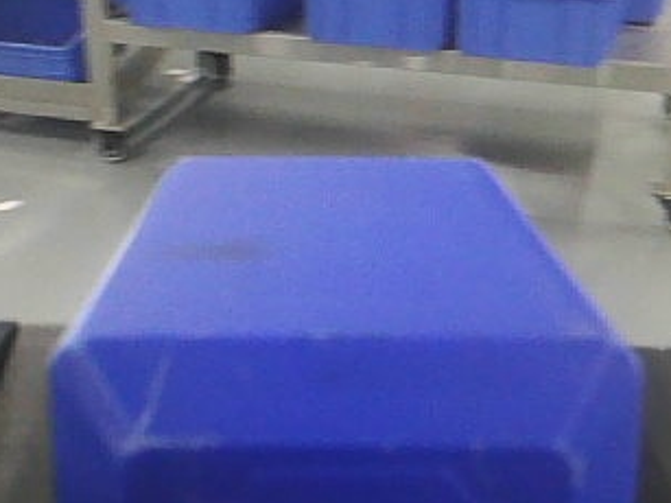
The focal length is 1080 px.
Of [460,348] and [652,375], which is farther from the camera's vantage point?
[652,375]

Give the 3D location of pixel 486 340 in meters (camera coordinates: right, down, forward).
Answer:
(0.012, 0.007, 0.084)

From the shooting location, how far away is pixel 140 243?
10.3cm

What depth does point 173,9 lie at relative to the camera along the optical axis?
244.9cm

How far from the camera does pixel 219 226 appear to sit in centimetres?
11.0

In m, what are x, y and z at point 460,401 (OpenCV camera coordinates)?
(0.009, 0.011, 0.081)

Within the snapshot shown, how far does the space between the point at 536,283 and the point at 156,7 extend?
246.3 cm

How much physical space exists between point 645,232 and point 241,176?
244.8 centimetres

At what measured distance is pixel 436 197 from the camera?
4.79 inches

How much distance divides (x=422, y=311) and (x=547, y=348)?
1.1 cm

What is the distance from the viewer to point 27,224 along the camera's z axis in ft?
8.115

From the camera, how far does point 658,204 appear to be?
256.7 centimetres

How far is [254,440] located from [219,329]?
11 mm

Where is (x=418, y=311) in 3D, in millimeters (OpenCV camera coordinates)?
(7, 5, 90)

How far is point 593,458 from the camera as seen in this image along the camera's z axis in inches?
3.13

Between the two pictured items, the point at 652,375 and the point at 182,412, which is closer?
the point at 182,412

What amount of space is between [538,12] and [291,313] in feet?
7.666

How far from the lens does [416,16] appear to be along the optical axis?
2300 millimetres

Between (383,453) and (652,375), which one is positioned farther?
(652,375)

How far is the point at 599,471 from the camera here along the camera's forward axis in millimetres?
80

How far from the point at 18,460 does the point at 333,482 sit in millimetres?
32
